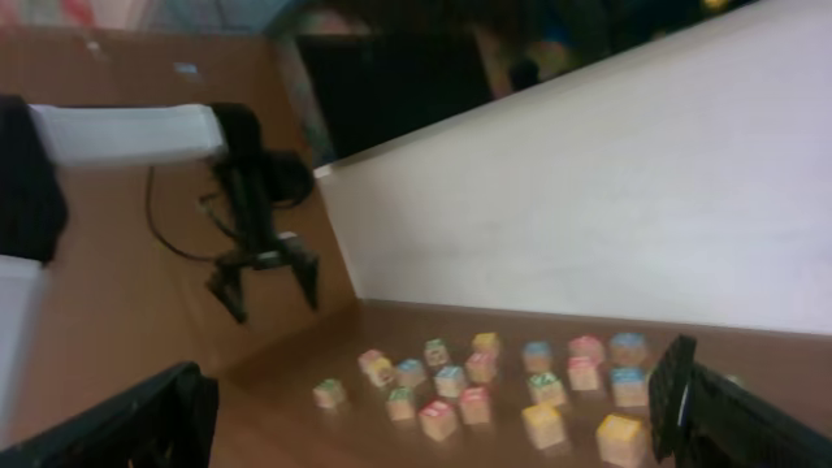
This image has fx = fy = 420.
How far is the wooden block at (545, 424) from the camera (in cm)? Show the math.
Physical size ≈ 3.8 cm
Edge pixels: (527, 431), (561, 419)
Apparent size = √((561 − 527)² + (431 − 419)²) = 36 px
Distance = focal length × physical size ÷ apparent size = 420 × 3.8 ÷ 36 = 44.3 cm
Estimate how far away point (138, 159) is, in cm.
41.9
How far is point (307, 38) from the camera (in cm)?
119.9
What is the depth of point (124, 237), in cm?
87.4
